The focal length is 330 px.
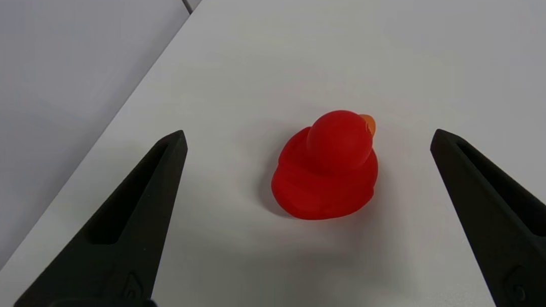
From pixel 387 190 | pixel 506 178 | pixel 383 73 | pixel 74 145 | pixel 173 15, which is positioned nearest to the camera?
pixel 506 178

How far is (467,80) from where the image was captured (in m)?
0.167

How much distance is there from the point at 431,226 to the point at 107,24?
20.5cm

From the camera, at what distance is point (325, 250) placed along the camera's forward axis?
14.9 cm

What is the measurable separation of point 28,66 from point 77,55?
25 millimetres

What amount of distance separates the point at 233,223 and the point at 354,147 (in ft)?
0.245

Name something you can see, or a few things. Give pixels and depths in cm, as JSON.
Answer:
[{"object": "small red duck", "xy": [326, 170], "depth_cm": 13.6}]

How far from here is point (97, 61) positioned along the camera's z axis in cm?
19.6

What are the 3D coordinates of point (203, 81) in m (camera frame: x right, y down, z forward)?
(-0.043, -0.045, 0.207)

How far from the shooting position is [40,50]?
167mm

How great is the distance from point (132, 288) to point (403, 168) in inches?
5.02

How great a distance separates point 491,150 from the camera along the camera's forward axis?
0.150m

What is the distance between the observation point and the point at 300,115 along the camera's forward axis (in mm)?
181

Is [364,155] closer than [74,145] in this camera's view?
Yes

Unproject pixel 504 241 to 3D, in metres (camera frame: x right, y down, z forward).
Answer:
(0.058, 0.022, 0.077)

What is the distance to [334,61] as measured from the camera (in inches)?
7.51

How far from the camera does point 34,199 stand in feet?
0.633

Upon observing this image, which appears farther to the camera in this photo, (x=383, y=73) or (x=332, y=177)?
(x=383, y=73)
